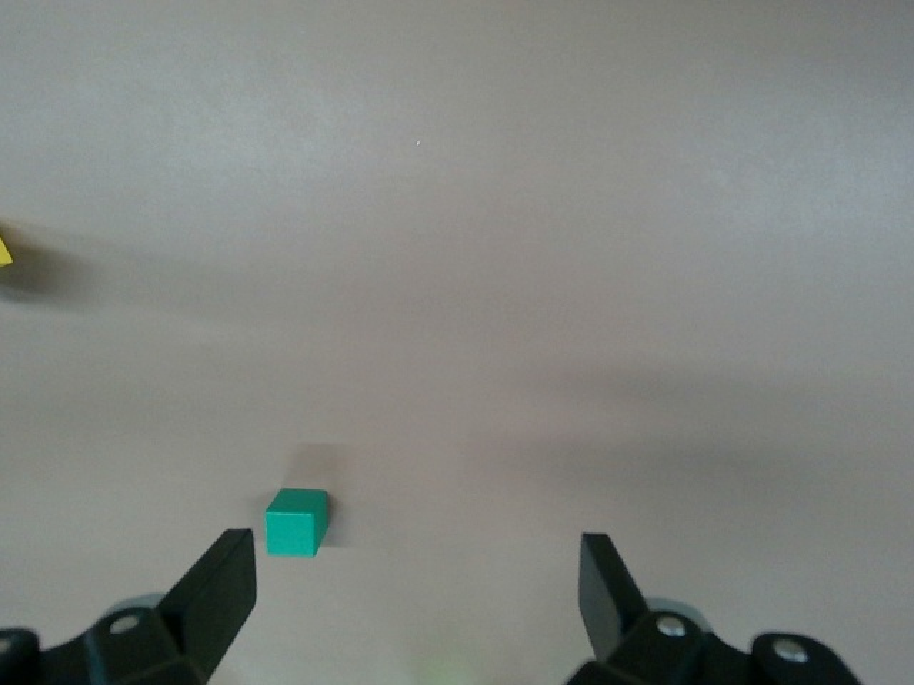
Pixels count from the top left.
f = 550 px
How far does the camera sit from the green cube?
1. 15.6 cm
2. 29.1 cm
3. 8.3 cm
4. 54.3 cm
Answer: 4.
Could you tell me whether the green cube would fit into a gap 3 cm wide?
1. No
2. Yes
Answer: 1.
